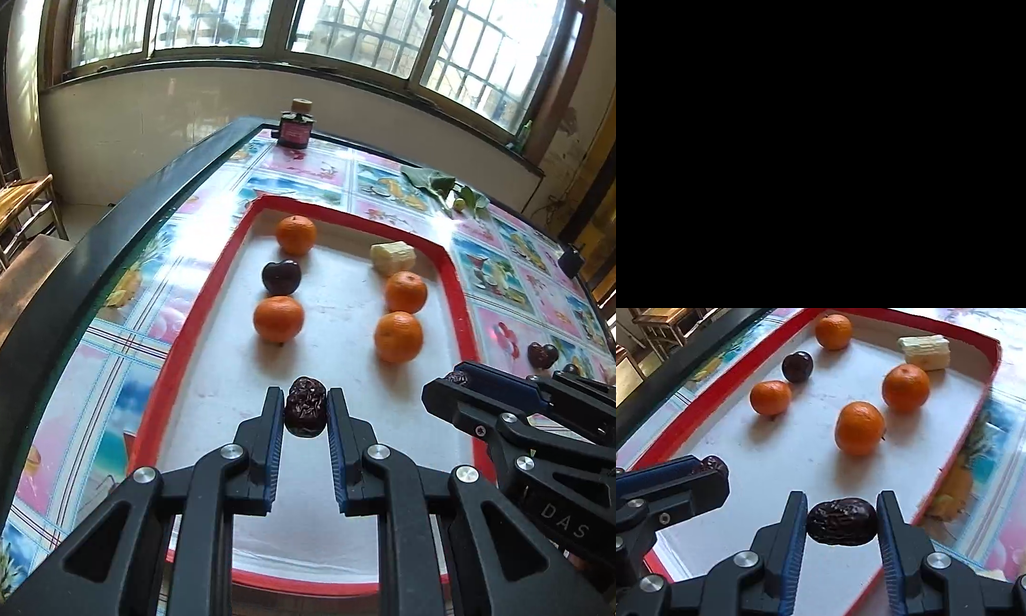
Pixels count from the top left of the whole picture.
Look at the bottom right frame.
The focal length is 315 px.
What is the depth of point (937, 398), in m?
0.24
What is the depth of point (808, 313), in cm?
32.3
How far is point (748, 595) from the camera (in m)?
0.07
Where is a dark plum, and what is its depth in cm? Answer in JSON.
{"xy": [798, 366], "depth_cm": 26.9}
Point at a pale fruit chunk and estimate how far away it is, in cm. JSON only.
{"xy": [924, 352], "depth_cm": 24.4}
